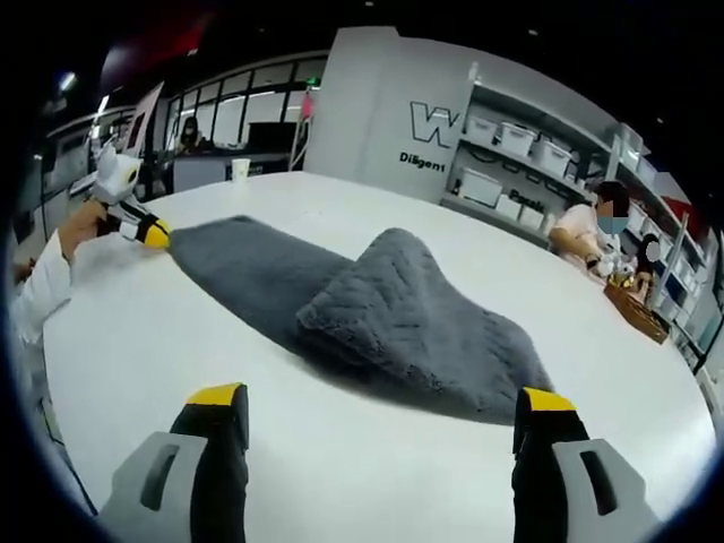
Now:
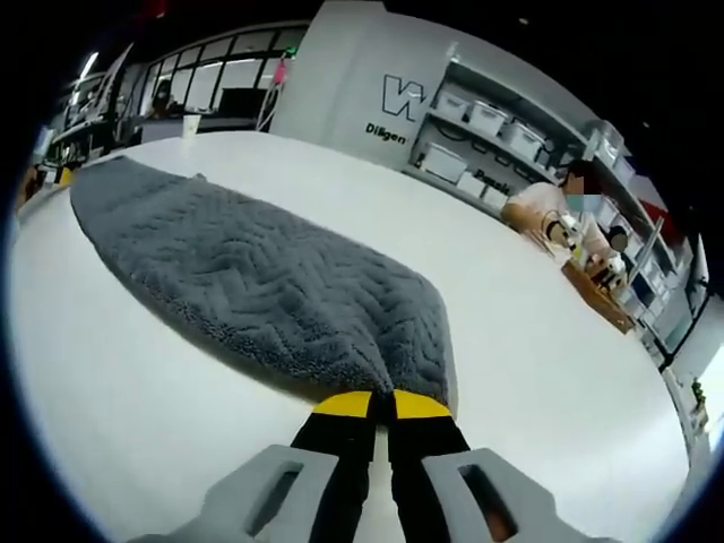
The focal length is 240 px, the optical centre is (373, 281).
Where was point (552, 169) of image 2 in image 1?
[581, 181]
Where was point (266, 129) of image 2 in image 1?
[300, 164]
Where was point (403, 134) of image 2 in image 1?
[436, 160]
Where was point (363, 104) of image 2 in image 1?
[393, 133]
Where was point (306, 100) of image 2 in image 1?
[337, 132]
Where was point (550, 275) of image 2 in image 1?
[596, 302]
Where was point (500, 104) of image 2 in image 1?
[525, 122]
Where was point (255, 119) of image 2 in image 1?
[288, 154]
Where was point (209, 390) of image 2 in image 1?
[435, 466]
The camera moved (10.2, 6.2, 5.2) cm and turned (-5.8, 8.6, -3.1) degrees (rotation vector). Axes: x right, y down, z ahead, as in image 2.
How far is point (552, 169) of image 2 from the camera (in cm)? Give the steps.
Match in image 1: (581, 181)
Lens distortion: too large to triangulate
Depth ≈ 170.3 cm
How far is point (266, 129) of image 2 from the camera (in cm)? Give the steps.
Match in image 1: (300, 164)
Lens distortion: too large to triangulate
Depth ≈ 221.3 cm
